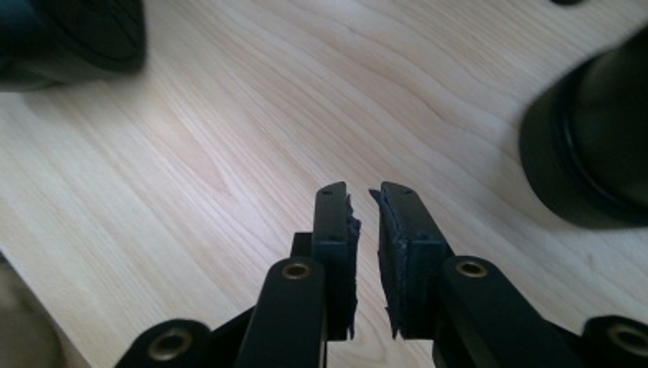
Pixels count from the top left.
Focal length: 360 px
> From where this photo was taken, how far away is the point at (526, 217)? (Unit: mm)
roughly 169 millimetres
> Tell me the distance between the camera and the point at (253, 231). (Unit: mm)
roughly 192 millimetres
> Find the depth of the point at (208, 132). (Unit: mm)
roughly 204 millimetres
